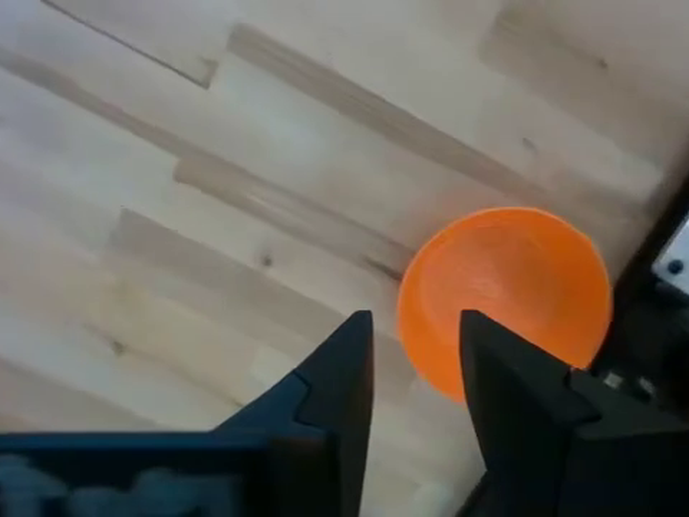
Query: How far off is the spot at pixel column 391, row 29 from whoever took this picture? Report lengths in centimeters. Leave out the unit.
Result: 26.1
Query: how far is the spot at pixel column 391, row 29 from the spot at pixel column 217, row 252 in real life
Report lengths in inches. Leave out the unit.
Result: 6.7
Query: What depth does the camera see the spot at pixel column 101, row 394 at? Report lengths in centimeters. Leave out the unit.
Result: 33.6
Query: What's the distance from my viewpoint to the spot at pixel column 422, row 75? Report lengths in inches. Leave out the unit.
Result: 10.4
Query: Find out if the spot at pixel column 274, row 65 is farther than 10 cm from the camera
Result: yes
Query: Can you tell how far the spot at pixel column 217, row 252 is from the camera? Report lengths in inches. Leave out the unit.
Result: 11.9
